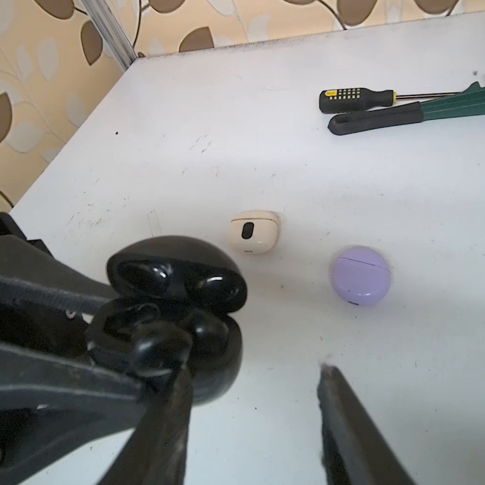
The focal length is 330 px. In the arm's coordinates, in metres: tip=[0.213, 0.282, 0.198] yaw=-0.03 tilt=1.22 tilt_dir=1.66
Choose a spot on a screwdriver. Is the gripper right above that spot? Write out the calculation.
Screwdriver: pixel (346, 99)
Where the gripper would land: (334, 462)
Offset right in the image ~ 0.075 m
Offset up in the image ~ 0.338 m
Image right, in the arm's axes = (cos(yaw), sin(yaw)) = (cos(-0.03), sin(-0.03)) = (1.000, -0.030)
Image up, in the arm's axes = (-sin(yaw), cos(yaw)) = (0.030, 1.000)
Move = offset right * image right + offset up * image up = 0.075 * (1.000, -0.030) + 0.338 * (0.030, 1.000) = (0.085, 0.336) m
Goal = tip + move = (0.213, 0.282) + (0.085, 0.336) = (0.298, 0.618) m
Length of the move = sqrt(0.085**2 + 0.336**2) = 0.347 m
Lined up (within 0.02 m)? 0.347 >= 0.02, so no
